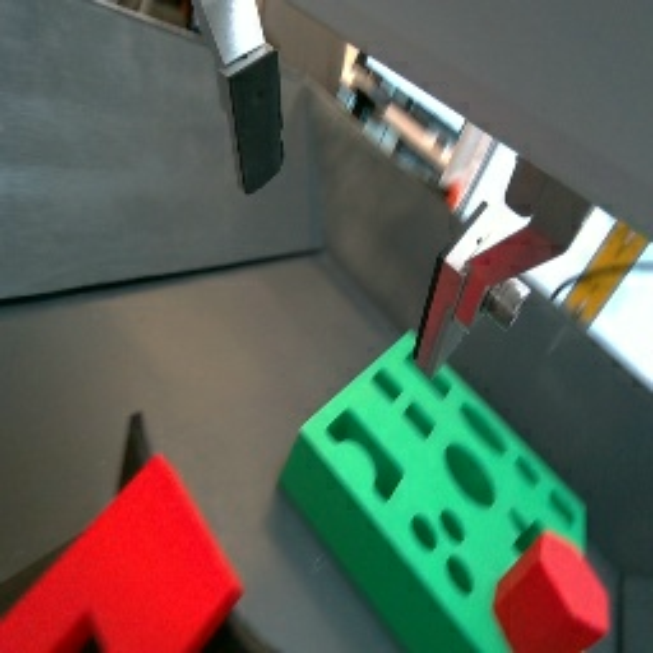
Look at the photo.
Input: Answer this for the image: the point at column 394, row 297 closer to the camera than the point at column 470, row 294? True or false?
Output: False.
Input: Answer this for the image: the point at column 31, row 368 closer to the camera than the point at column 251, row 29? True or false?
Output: False.
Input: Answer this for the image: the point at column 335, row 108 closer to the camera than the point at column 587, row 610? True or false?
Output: False.
